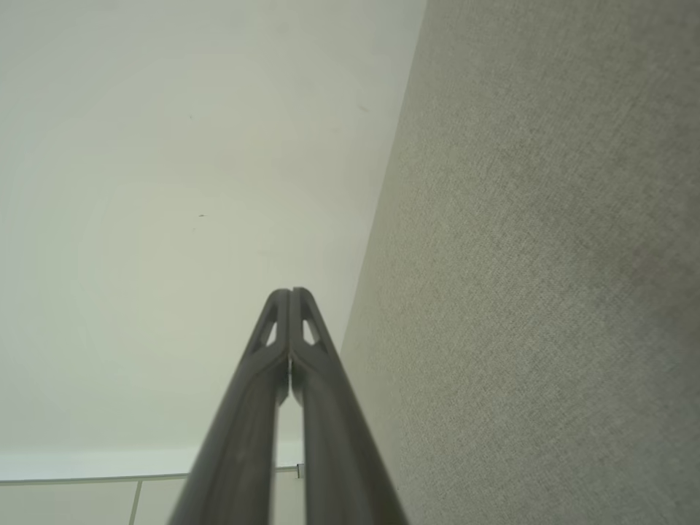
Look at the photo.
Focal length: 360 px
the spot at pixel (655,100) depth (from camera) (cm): 12.8
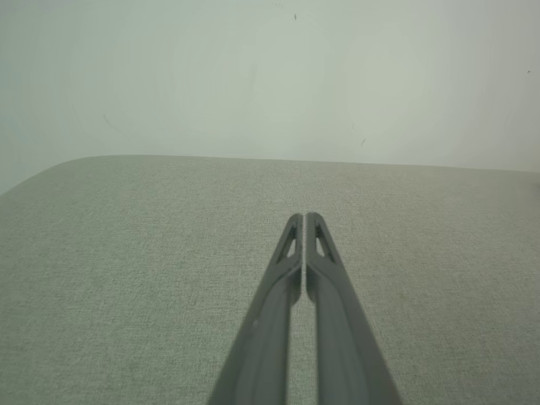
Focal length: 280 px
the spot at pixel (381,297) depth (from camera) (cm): 22.8
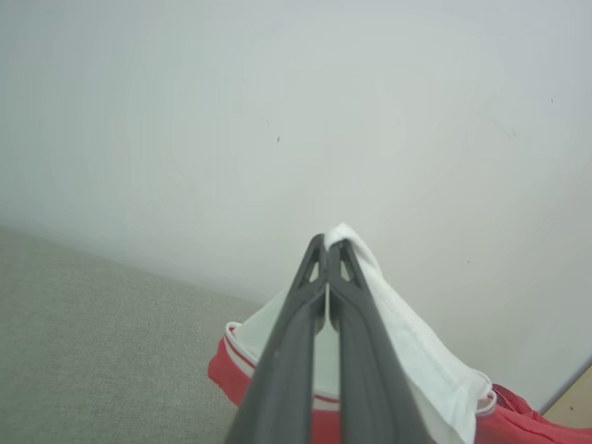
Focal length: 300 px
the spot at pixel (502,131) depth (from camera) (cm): 62.1
